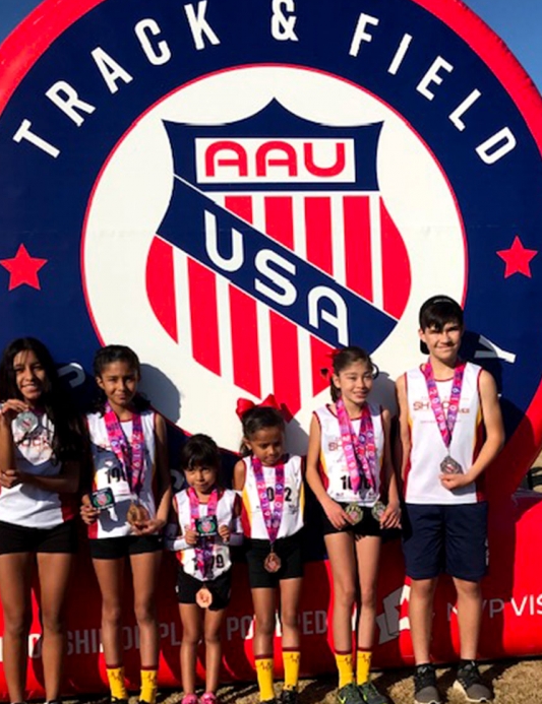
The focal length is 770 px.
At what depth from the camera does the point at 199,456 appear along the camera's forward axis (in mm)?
3221

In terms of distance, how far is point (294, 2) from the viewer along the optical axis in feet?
11.6

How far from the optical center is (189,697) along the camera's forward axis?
3.23 metres

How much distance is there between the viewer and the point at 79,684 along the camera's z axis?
134 inches

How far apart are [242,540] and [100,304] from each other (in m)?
1.22

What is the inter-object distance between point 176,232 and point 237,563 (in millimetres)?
1524

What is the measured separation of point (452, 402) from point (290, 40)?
1.81 metres

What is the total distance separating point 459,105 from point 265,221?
1072 mm

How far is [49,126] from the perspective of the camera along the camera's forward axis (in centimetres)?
339

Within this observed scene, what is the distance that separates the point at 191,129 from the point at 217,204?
361mm

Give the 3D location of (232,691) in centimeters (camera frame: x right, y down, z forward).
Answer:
(-17, 152, 349)

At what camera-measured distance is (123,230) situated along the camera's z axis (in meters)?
3.49

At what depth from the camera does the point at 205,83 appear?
3.52m

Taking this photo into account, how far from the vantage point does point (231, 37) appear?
3511mm

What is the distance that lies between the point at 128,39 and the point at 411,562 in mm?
2649

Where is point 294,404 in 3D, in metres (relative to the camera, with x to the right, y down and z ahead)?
(0.11, 0.25, 3.66)

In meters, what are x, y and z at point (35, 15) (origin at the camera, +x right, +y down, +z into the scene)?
(-1.05, -1.50, 3.40)

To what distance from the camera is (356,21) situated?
11.7 ft
